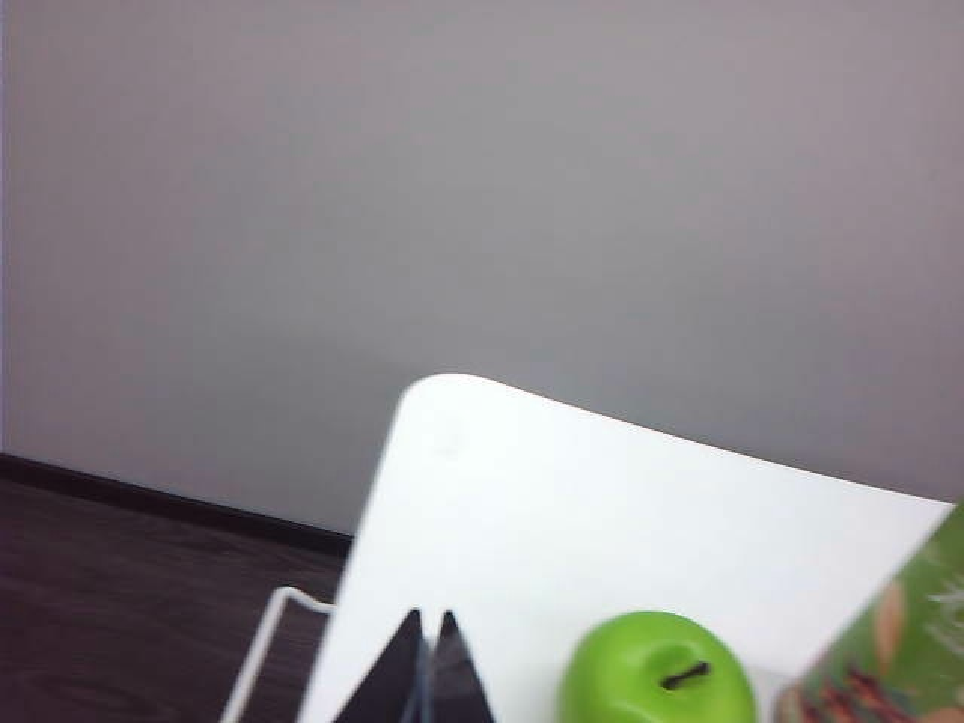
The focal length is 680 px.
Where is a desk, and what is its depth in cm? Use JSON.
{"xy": [603, 511], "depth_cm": 42.7}
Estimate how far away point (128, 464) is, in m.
1.079
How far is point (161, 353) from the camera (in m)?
0.931
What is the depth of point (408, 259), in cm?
80.6
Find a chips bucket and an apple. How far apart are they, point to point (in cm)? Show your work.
Chips bucket: pixel (904, 648), depth ≈ 26.5 cm
Apple: pixel (655, 686), depth ≈ 26.8 cm
Offset across the image ≈ 9.7 cm
Depth offset = 26.8 − 26.5 = 0.3 cm
Straight-line distance = √(offset across the image² + depth offset²) = √(9.7² + 0.3²) = 9.7 cm
